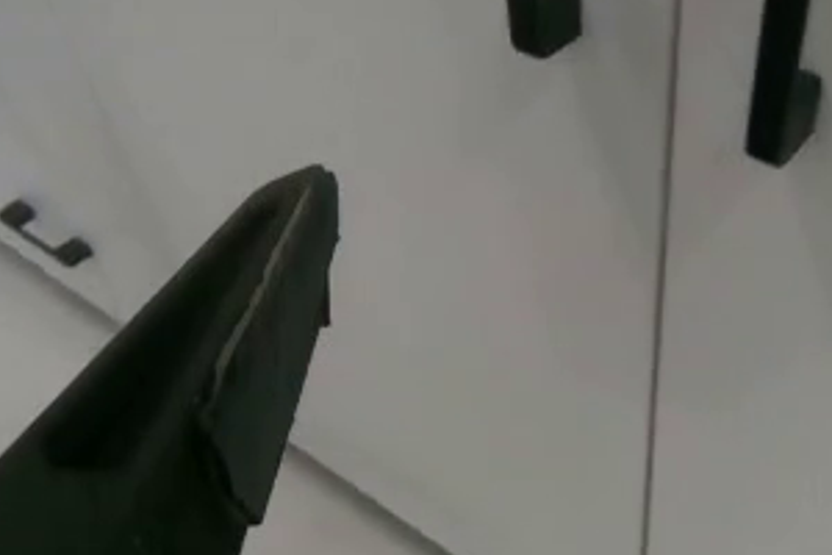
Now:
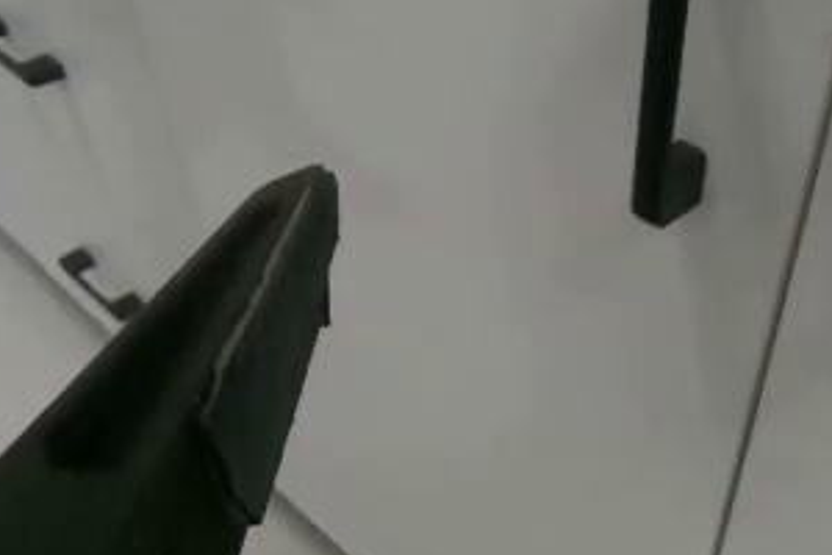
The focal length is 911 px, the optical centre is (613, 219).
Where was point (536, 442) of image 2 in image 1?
[471, 311]
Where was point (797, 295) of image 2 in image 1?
[682, 113]
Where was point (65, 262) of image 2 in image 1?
[4, 216]
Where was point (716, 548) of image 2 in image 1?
[651, 387]
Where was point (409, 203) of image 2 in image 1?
[312, 86]
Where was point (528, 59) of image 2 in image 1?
out of view
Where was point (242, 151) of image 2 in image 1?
[147, 62]
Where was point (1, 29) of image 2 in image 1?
out of view
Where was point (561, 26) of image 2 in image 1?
out of view
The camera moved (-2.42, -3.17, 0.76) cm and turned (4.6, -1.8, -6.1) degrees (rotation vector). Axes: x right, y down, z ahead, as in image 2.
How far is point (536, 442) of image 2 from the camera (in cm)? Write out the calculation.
In image 1: (471, 311)
Lens distortion: small
Corrected for the turn = (471, 311) rotated by (-4.6, 1.8, 6.1) degrees = (486, 371)
Parallax in y = 371 - 442 = -71 px
Pixels from centre = 371 - 219 = 152 px
Depth = (focal length · move down - pixels from centre · move ahead) / parallax = (911 · (-3.17) - 152 · 0.76) / (-71) = (-2887.87 - 115.52) / (-71) = -3003.39 / (-71) = 42.3 cm
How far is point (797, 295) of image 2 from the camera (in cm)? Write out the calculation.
In image 1: (682, 113)
Lens distortion: small
Corrected for the turn = (682, 113) rotated by (-4.6, 1.8, 6.1) degrees = (717, 196)
Parallax in y = 196 - 295 = -99 px
Pixels from centre = 196 - 219 = -23 px
Depth = (focal length · move down - pixels from centre · move ahead) / parallax = (911 · (-3.17) - (-23) · 0.76) / (-99) = (-2887.87 - (-17.48)) / (-99) = -2870.39 / (-99) = 29.0 cm
